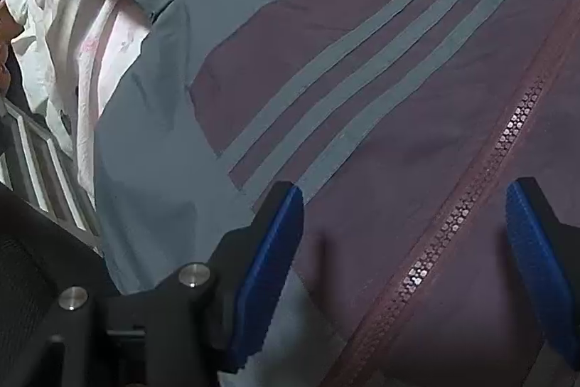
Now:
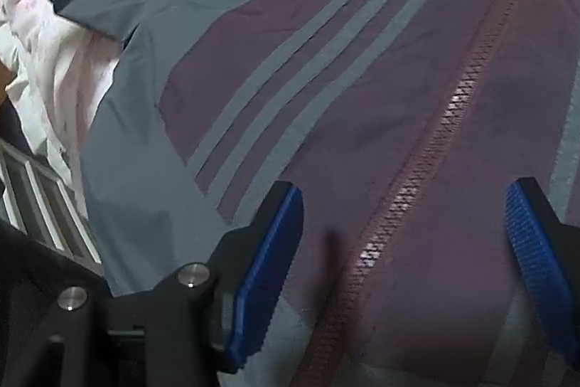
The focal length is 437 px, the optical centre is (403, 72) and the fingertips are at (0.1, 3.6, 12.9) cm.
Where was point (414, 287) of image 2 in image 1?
[455, 309]
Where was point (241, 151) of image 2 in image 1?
[284, 151]
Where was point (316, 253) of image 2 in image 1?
[353, 266]
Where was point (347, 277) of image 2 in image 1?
[392, 293]
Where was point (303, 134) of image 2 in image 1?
[354, 143]
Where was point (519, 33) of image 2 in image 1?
[573, 69]
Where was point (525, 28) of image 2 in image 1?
out of view
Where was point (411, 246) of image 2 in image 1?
[457, 268]
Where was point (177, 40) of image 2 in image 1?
[217, 23]
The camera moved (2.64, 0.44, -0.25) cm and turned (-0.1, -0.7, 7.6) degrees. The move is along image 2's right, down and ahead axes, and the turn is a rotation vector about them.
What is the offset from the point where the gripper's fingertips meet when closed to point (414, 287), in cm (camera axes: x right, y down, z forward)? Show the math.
Same point in image 1: (455, 309)
Lens distortion: too large to triangulate
Estimated depth ~ 13.5 cm
Right of the camera ~ 0.4 cm
Down from the camera ~ 7.2 cm
From the fingertips = (right, down, depth) - fingertips = (0.4, 7.2, 13.5) - (0.1, 3.6, 12.9) = (0.3, 3.6, 0.6) cm
Would the fingertips close on that exact spot? no
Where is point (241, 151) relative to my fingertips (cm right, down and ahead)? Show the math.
Same point in image 1: (284, 151)
Lens distortion: too large to triangulate
Estimated depth ~ 17.6 cm
Right of the camera ~ -6.9 cm
Down from the camera ~ 3.3 cm
From the fingertips = (right, down, depth) - fingertips = (-6.9, 3.3, 17.6) - (0.1, 3.6, 12.9) = (-7.0, -0.3, 4.7) cm
Would the fingertips close on that exact spot? no
